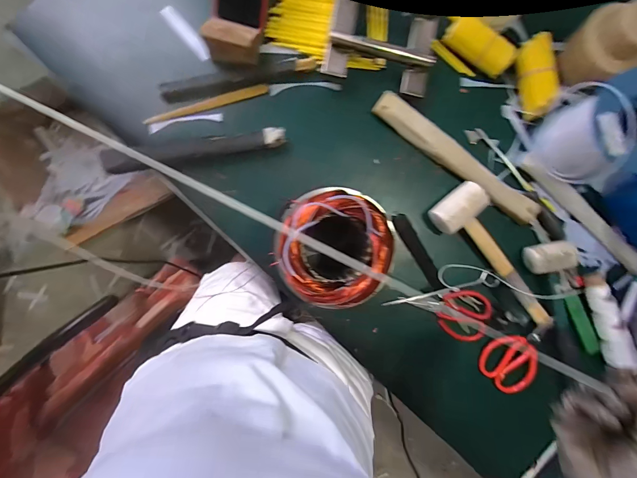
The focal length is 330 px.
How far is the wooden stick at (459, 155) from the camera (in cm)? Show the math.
Opposite edges: (378, 99), (534, 220)
Real size ≈ 34.6 cm
Apparent size = √((534 - 378)² + (220 - 99)²) = 197 px
Depth = focal length · real size / apparent size = 330 · 34.6 / 197 = 58.0 cm
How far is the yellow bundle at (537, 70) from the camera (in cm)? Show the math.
Opposite edges: (530, 37), (543, 114)
Real size ≈ 13.6 cm
Apparent size = √((543 - 530)² + (114 - 37)²) = 78 px
Depth = focal length · real size / apparent size = 330 · 13.6 / 78 = 57.5 cm
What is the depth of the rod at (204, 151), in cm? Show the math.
Opposite edges: (101, 162), (286, 137)
Real size ≈ 30.5 cm
Apparent size = √((286 - 101)² + (162 - 137)²) = 187 px
Depth = focal length · real size / apparent size = 330 · 30.5 / 187 = 53.8 cm
